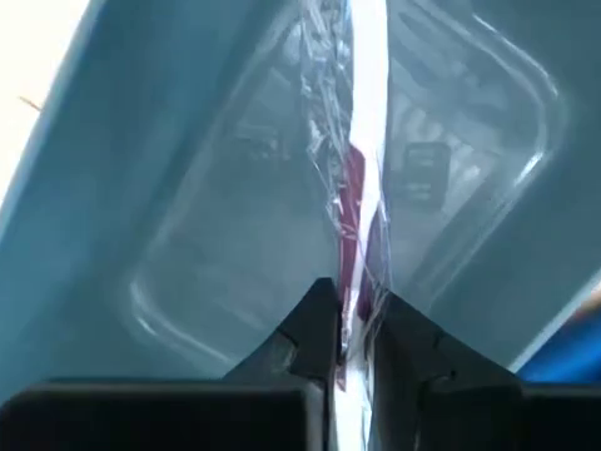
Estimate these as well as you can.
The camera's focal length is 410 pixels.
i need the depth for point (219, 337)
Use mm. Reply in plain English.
Looking through the camera, point (219, 337) is about 184 mm away.
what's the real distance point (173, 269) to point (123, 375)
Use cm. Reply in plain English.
The real-world distance between point (173, 269) and point (123, 375) is approximately 4.6 cm.
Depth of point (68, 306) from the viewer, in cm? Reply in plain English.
From where the picture was taken, point (68, 306) is about 14.4 cm away.
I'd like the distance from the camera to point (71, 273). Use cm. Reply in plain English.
The range from the camera to point (71, 273) is 13.9 cm.
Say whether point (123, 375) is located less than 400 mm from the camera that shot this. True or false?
True
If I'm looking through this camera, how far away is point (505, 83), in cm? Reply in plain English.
Along the camera's viewing axis, point (505, 83) is 14.5 cm out.
